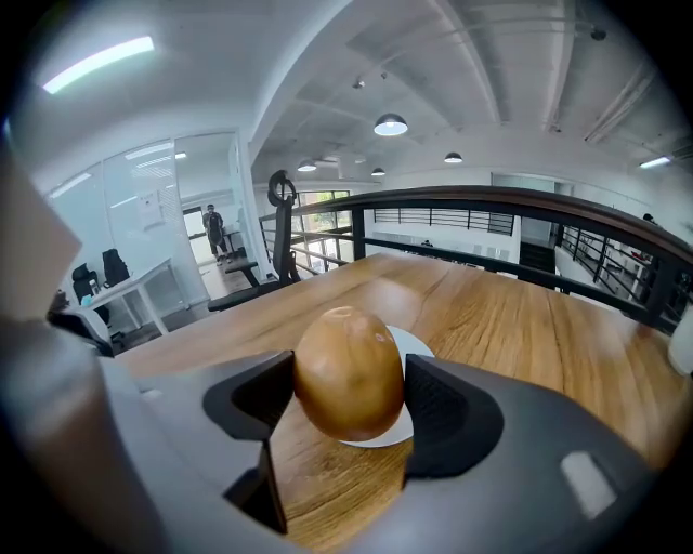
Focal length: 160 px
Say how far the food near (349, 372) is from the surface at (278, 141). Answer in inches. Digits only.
232.1
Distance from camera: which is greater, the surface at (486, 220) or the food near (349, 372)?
surface at (486, 220)
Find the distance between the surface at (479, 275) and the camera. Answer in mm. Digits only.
364
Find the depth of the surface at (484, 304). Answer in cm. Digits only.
25.9
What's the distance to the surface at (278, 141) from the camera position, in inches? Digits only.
150.1
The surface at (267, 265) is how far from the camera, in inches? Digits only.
101.9
